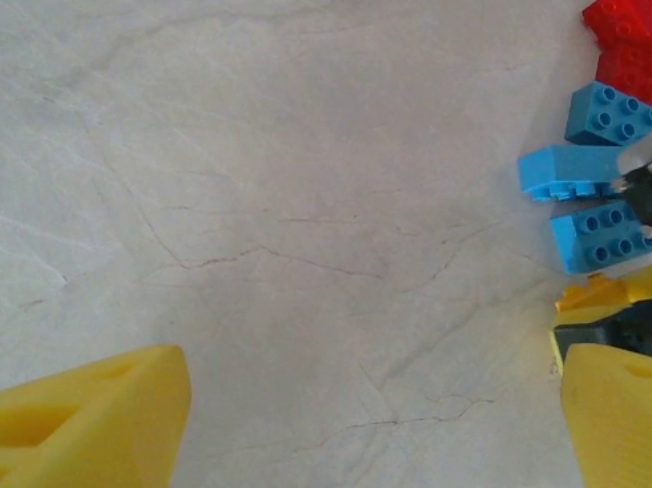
1. Drag the red lego seen at (626,16) horizontally toward the nearest side edge of the frame. Which of its sides is at the front, left or right?
A. left
B. right
B.
2. Hit the studs-up blue brick seen at (596,238) from its right side, as seen in the image: would it move toward the picture's middle?
A. no
B. yes
B.
